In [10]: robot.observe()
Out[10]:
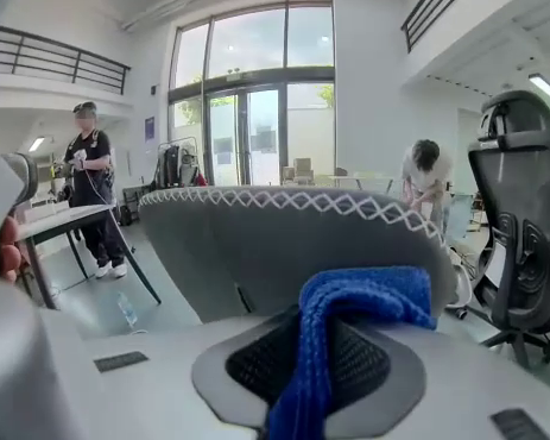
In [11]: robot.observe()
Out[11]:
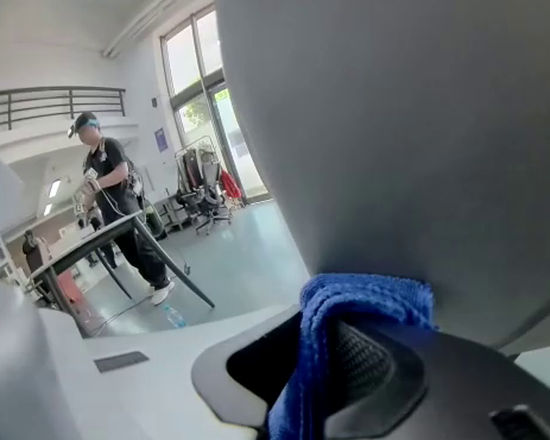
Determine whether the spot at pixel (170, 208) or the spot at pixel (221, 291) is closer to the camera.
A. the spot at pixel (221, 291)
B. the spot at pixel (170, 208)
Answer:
A
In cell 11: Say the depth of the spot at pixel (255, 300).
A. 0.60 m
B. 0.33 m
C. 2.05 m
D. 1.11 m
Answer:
D
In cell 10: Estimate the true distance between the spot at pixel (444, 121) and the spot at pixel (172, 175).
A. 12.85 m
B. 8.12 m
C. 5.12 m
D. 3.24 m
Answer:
C
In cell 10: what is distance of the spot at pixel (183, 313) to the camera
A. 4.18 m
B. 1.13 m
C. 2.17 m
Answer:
B
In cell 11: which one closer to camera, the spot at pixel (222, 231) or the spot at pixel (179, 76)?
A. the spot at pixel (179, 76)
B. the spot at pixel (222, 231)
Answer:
B
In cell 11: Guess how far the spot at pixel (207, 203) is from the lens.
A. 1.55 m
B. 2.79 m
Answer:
B
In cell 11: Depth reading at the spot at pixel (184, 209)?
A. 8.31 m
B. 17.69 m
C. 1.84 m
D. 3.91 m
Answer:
D
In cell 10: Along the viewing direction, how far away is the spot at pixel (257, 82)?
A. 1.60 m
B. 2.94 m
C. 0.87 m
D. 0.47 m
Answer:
B
